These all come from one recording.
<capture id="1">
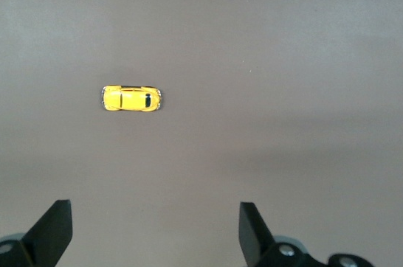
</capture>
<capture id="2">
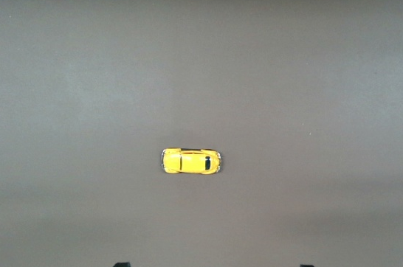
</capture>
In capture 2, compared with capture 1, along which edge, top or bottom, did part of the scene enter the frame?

Top.

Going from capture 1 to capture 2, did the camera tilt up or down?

Up.

